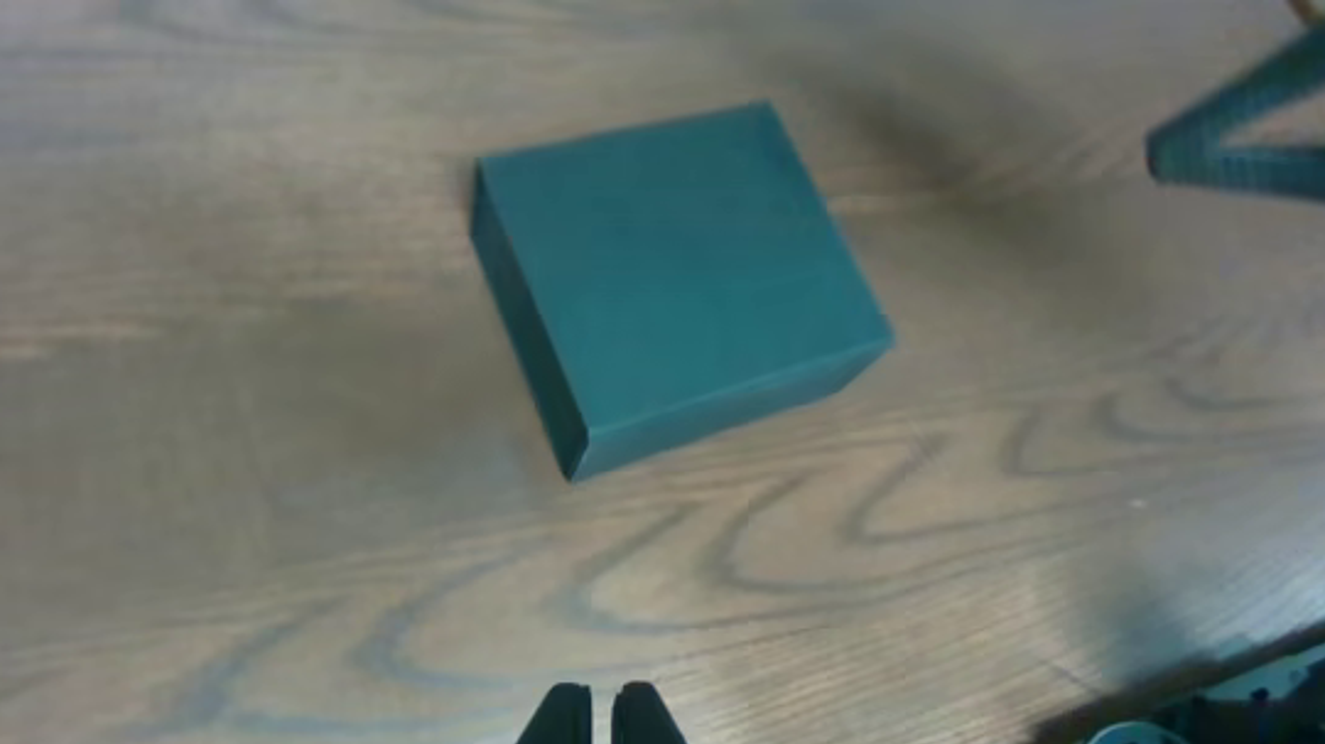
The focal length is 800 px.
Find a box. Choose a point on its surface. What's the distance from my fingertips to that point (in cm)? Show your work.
Where the fingertips would meet: at (590, 726), depth ≈ 9.5 cm
Box: at (675, 281), depth ≈ 45.3 cm
Ahead = object depth - fingertip depth = 45.3 - 9.5 = 35.8 cm
Right of the fingertips ≈ 4.5 cm
Down from the fingertips ≈ -12.6 cm
Distance = sqrt(ahead^2 + right^2 + down^2) = sqrt(35.8^2 + 4.5^2 + (-12.6)^2) = 38.2 cm
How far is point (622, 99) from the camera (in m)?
0.60
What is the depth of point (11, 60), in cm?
51.2
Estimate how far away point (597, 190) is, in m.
0.46
